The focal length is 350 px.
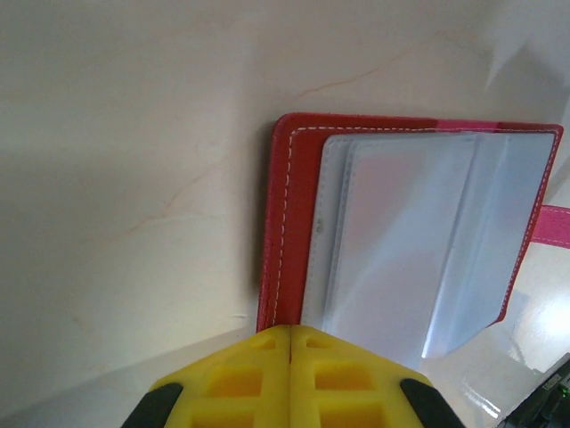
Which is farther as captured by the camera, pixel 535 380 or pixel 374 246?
pixel 535 380

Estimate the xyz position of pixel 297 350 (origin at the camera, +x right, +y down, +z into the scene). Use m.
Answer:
(0.003, 0.030, 0.076)

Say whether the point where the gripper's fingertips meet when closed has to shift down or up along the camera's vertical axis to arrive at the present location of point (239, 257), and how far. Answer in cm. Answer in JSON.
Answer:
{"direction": "up", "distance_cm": 2.4}

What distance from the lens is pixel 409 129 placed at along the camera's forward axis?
96 mm

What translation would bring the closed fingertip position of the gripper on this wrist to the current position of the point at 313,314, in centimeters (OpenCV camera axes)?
(0.6, -0.8, 0.0)

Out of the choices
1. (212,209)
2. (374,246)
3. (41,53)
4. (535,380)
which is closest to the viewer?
(41,53)

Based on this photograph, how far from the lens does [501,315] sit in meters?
0.184

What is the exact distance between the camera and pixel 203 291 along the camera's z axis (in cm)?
8.1

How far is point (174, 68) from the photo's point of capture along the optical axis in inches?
2.42

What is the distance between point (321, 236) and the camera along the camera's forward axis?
86 mm

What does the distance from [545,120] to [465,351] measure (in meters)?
0.130

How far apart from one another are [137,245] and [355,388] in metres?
0.053

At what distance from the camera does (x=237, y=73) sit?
6.8 centimetres

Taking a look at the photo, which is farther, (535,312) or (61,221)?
(535,312)

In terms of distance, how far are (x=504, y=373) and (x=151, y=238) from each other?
30.8 centimetres

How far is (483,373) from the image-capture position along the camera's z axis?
0.237 metres

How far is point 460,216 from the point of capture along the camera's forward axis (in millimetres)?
122

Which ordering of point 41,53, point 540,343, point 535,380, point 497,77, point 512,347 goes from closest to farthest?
point 41,53 → point 497,77 → point 512,347 → point 540,343 → point 535,380

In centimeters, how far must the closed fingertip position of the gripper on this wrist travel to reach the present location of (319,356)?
2.1

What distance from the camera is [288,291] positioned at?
0.285ft

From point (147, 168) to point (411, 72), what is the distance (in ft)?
0.248

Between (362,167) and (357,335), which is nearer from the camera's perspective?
(362,167)

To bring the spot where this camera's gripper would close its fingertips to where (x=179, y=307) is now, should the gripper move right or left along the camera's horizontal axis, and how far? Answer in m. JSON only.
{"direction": "left", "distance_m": 0.025}

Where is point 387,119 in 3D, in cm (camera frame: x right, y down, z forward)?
(2.7, -2.5, 9.1)

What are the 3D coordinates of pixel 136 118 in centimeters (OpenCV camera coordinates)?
(-2.6, -1.7, 6.1)

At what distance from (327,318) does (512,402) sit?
1.124 feet

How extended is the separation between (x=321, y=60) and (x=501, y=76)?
8.5 cm
